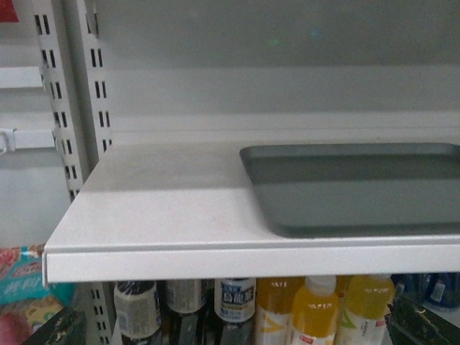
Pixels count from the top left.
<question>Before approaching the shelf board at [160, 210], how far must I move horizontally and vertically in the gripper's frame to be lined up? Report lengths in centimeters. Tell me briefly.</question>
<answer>Shift 5.3 cm to the left and 13.9 cm down.</answer>
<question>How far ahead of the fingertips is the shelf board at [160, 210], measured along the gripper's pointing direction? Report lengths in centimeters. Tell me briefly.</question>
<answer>I'd say 32.3 cm.</answer>
